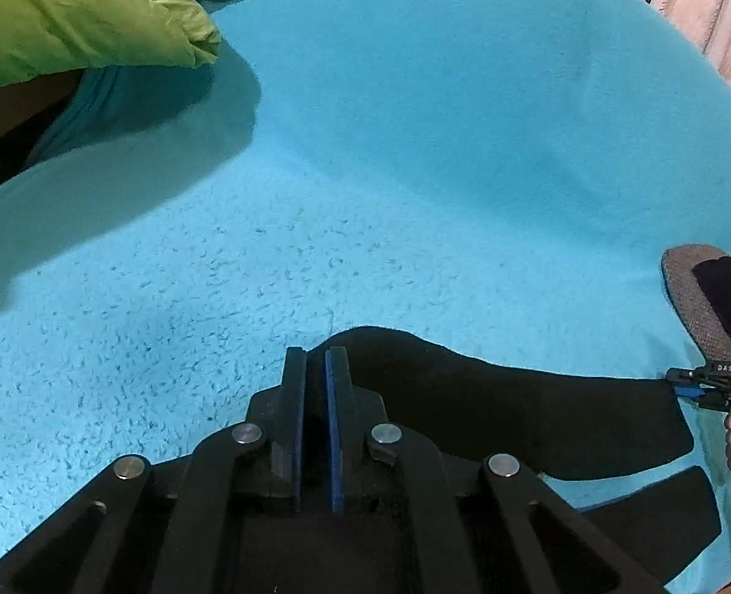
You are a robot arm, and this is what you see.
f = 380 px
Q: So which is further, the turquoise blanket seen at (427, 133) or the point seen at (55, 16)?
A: The turquoise blanket
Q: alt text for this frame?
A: A dark gripper over a flat black item on a bright surface, with another gripper's tip at the right edge.
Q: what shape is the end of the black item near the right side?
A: It's a wide, flat strip with a blunt end and rounded corners.
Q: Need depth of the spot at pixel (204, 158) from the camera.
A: 16.8 in
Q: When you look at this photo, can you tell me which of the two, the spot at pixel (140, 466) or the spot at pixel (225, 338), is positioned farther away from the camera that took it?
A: The spot at pixel (225, 338)
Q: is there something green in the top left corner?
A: yes, something puffy and green
